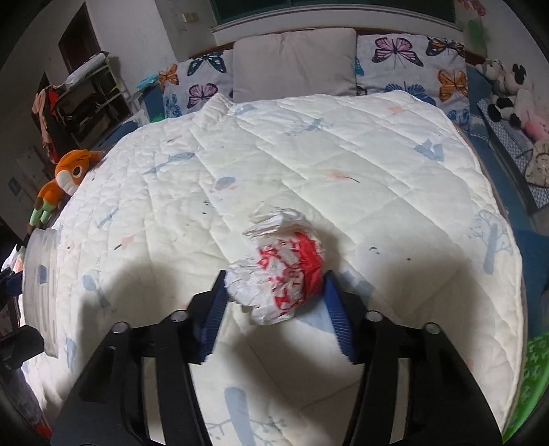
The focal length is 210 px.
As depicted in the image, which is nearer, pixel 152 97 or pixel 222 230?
pixel 222 230

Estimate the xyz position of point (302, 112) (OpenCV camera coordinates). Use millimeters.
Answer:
(38, -158, 277)

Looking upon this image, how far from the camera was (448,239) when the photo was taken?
0.120m

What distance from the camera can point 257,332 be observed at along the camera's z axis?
11.5cm

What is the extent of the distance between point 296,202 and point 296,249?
0.074 meters

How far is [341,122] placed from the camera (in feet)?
0.792

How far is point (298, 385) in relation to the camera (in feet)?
0.297

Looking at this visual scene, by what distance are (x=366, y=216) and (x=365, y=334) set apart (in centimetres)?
10.0

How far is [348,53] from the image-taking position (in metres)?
0.627

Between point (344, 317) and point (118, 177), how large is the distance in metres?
0.407

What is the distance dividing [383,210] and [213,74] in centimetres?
108.5

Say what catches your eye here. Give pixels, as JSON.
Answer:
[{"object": "orange plush toy", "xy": [65, 178]}, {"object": "green mesh basket", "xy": [535, 377]}]

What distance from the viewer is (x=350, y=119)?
9.51 inches

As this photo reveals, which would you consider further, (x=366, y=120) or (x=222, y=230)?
(x=366, y=120)

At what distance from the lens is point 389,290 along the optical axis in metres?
0.112

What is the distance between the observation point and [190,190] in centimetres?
21.4

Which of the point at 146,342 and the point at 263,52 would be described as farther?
the point at 263,52

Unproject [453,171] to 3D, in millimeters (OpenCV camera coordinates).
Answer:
(182, -51, 156)
